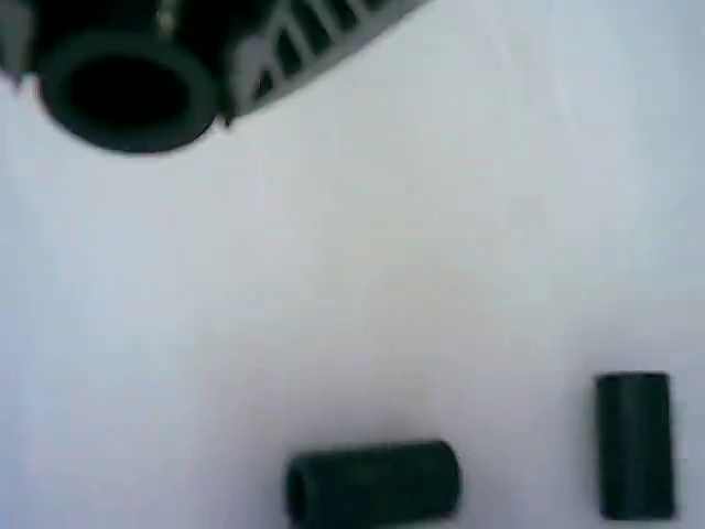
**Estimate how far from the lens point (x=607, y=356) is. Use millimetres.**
approx. 237 millimetres

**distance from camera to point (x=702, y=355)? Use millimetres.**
approx. 228 millimetres

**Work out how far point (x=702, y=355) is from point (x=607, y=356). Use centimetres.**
approx. 4 centimetres

